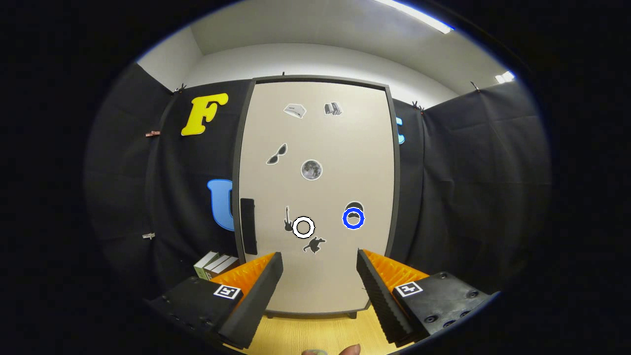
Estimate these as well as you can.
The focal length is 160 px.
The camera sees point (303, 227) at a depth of 32.3cm.
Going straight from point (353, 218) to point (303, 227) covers 10.7cm.
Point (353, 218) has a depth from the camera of 33.1cm.
